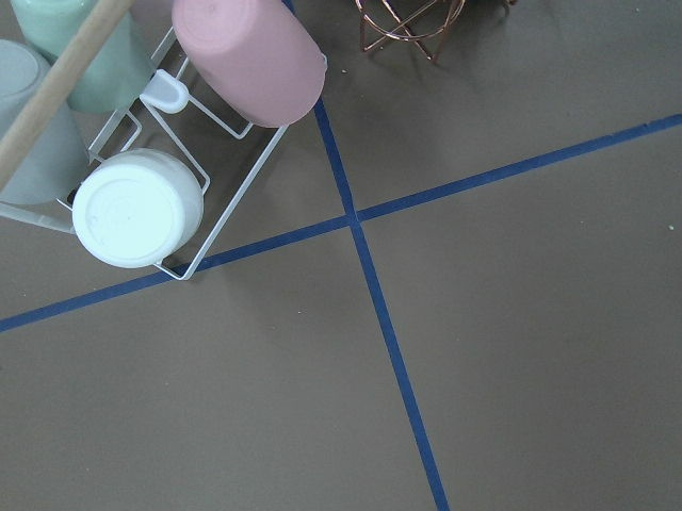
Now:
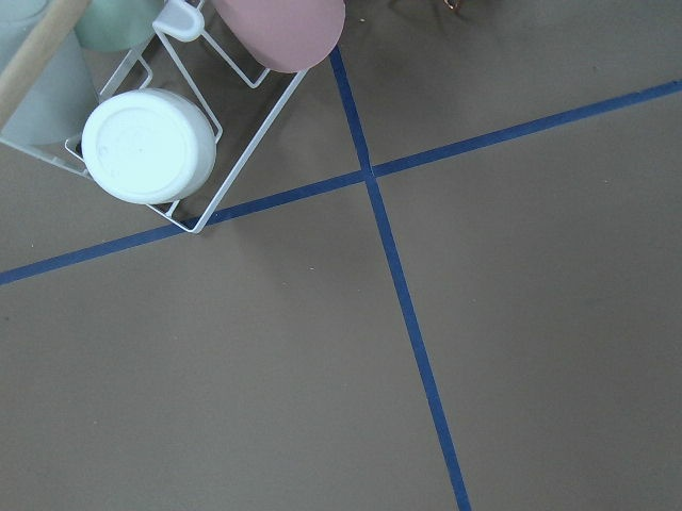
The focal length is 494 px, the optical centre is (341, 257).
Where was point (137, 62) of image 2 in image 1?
[126, 116]
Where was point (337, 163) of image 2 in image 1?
[322, 209]
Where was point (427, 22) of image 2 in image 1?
[406, 72]
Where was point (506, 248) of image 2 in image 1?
[488, 288]
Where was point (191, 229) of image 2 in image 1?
[180, 276]
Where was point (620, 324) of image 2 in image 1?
[601, 360]
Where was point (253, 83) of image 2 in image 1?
[238, 134]
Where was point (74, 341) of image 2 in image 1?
[66, 389]
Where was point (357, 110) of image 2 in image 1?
[340, 157]
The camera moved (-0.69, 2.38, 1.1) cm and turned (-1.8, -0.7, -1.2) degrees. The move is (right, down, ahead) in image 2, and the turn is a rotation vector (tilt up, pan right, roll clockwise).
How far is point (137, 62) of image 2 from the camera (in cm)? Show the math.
Same point in image 1: (126, 116)
Lens distortion: small
Corrected for the turn = (126, 116) rotated by (1.8, 0.7, 1.2) degrees = (134, 95)
Shift in y = 95 - 62 = 33 px
Pixels from centre = 95 - 257 = -162 px
Depth = (focal length * move down - pixels from centre * move ahead) / shift = (494 * 2.38 - (-162) * 1.1) / 33 = (1175.72 - (-178.2)) / 33 = 1353.92 / 33 = 41.0 cm
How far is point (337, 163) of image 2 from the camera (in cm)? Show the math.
Same point in image 1: (322, 209)
Lens distortion: small
Corrected for the turn = (322, 209) rotated by (1.8, 0.7, 1.2) degrees = (329, 193)
Shift in y = 193 - 163 = 30 px
Pixels from centre = 193 - 257 = -64 px
Depth = (focal length * move down - pixels from centre * move ahead) / shift = (494 * 2.38 - (-64) * 1.1) / 30 = (1175.72 - (-70.4)) / 30 = 1246.12 / 30 = 41.5 cm
